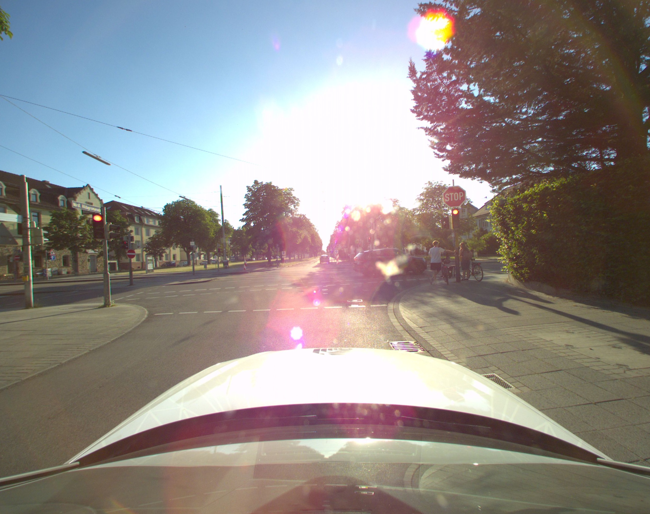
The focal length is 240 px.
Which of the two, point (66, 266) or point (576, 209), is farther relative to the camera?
point (66, 266)

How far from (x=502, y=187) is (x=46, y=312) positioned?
16986 millimetres

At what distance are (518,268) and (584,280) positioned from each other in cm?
218

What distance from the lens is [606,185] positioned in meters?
4.85

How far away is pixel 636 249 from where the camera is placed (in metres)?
4.57

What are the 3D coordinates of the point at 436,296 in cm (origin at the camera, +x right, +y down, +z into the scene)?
(336, 126, 763)

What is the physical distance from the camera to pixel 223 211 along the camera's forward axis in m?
34.2

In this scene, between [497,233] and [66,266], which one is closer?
[497,233]

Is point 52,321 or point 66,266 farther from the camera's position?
point 66,266

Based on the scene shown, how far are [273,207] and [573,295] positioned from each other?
3598cm

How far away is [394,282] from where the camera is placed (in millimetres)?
12024

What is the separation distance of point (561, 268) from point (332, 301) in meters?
6.13

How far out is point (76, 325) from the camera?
563 centimetres

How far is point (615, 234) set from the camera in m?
4.83

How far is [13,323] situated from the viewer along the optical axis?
5938mm

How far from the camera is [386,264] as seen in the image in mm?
14431

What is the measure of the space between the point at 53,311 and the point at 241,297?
18.6 ft

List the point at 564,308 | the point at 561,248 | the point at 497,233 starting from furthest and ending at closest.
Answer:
the point at 497,233 → the point at 561,248 → the point at 564,308

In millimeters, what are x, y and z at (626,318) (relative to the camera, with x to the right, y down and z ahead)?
(5157, 1081, 4225)

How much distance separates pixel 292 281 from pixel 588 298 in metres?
11.5

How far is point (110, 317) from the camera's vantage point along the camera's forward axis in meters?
6.47

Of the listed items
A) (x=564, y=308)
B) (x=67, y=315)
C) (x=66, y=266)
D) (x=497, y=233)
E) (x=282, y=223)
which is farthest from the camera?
(x=66, y=266)

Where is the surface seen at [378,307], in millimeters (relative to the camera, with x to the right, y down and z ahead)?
(1421, 1487, 7110)
